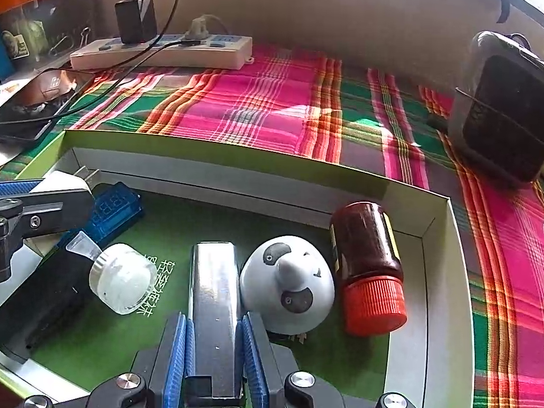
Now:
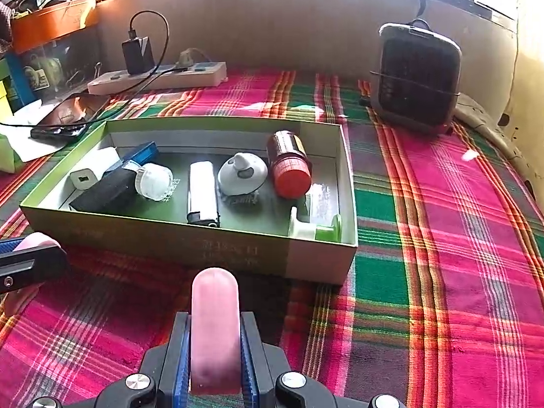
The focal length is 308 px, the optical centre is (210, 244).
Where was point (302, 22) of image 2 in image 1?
[355, 0]
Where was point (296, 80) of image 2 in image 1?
[344, 73]
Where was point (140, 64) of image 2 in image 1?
[137, 31]
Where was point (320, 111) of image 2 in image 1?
[388, 133]
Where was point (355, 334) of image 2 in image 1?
out of view
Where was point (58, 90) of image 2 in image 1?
[39, 59]
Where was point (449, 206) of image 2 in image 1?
[538, 328]
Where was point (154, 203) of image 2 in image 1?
[128, 314]
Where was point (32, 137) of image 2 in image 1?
out of view
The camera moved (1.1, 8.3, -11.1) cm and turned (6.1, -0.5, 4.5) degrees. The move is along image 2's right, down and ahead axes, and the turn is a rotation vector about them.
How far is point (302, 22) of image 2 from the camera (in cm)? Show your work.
In image 1: (355, 0)
Lens distortion: too large to triangulate
Depth by eye ≈ 43.4 cm
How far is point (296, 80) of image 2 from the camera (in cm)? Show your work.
In image 1: (344, 73)
Lens distortion: too large to triangulate
Depth by eye ≈ 44.5 cm
